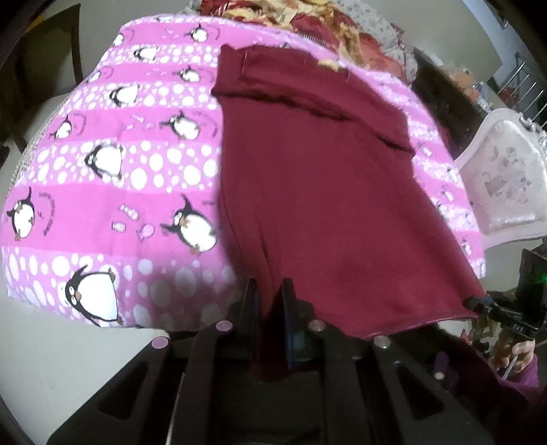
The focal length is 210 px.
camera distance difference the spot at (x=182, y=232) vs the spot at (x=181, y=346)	111 millimeters
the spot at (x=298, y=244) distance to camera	185 millimeters
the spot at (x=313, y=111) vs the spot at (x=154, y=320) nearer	the spot at (x=154, y=320)
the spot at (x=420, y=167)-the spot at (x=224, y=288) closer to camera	the spot at (x=224, y=288)
